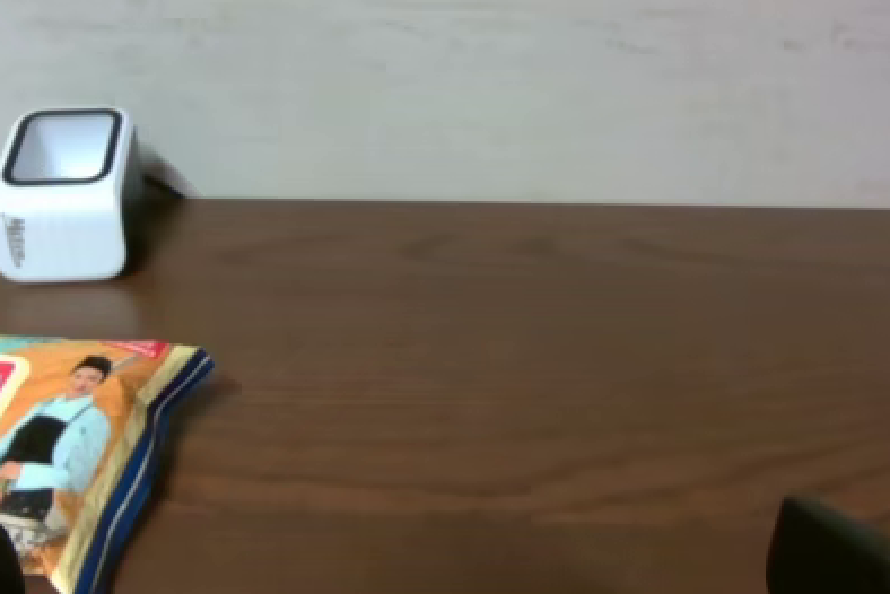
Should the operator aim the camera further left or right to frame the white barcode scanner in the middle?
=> Left.
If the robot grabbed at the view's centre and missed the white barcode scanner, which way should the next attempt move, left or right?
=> Left.
